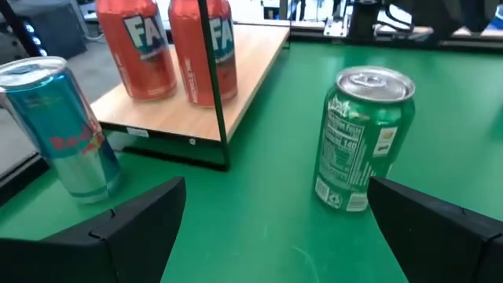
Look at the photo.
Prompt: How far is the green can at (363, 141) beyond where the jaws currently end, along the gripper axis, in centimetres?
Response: 7.7 cm or so.

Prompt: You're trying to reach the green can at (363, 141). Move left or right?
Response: Right!

